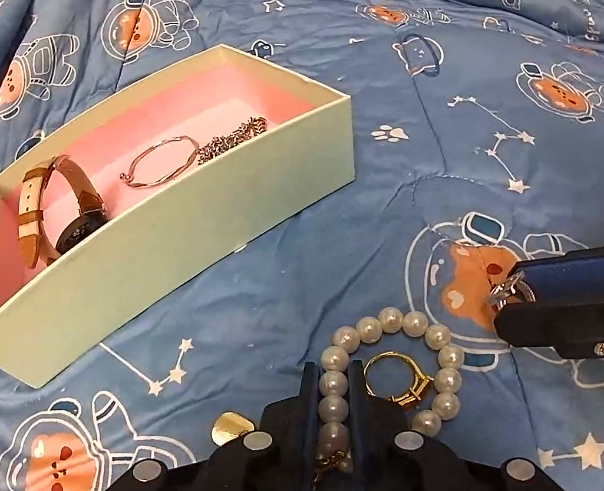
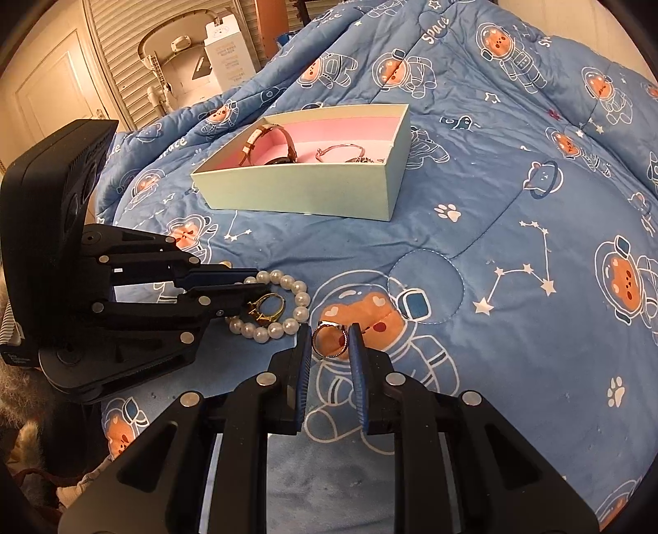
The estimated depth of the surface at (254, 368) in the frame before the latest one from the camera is 12.4 centimetres.
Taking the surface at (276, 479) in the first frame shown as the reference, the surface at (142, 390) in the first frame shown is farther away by 5.5 centimetres.
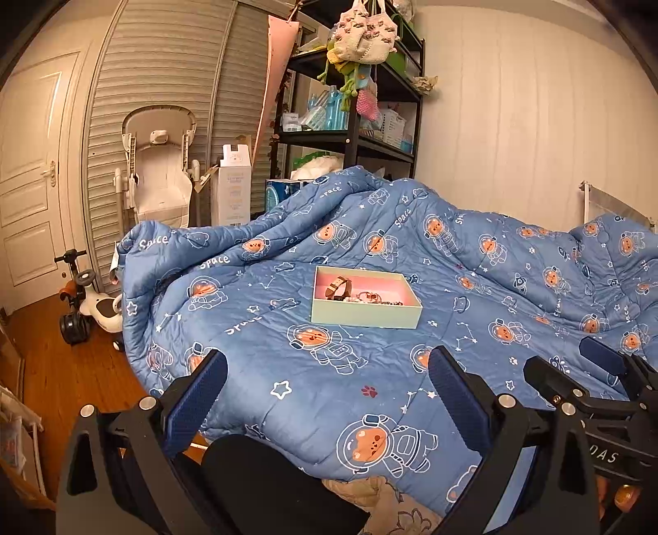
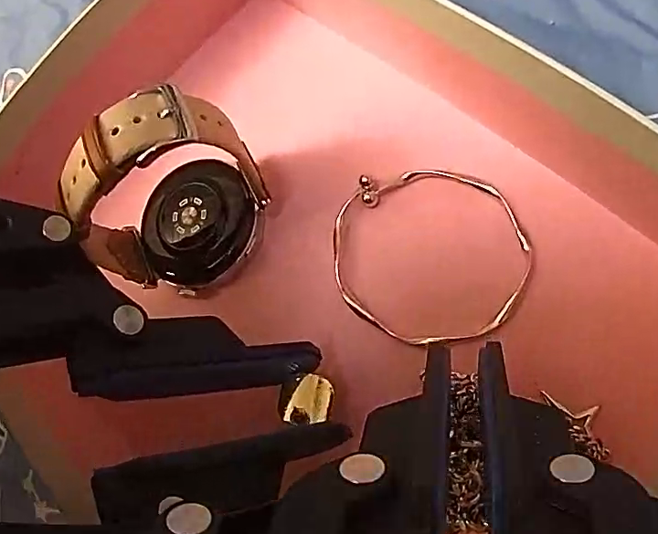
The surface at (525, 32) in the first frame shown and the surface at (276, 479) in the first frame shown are 54.6 centimetres apart.
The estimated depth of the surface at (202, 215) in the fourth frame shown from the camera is 16.3 centimetres.
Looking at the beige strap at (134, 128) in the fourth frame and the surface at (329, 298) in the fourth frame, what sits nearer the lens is the beige strap at (134, 128) in the fourth frame.
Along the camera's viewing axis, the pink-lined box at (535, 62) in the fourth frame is 11.0 centimetres out.
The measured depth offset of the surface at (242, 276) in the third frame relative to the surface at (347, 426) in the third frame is 29.9 centimetres.
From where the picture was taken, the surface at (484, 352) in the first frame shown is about 11.7 centimetres away.
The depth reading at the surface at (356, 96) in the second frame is 35.4 centimetres.
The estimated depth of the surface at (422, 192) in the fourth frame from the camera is 15.7 centimetres.
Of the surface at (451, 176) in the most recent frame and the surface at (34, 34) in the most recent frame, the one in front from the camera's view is the surface at (451, 176) in the most recent frame.
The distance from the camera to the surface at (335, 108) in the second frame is 26.0 centimetres.
